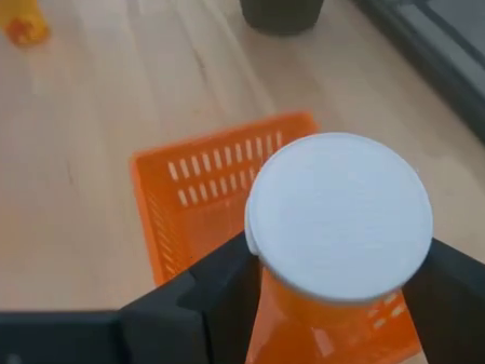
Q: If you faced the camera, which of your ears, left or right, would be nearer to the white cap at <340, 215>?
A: Left.
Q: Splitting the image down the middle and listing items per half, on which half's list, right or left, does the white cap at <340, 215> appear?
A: Right.
